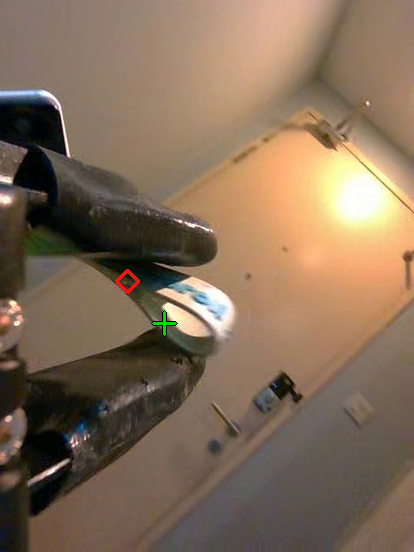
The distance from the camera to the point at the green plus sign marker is 8.0 cm.
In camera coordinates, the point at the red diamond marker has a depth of 8.2 cm.
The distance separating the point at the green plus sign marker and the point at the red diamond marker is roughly 1.3 cm.
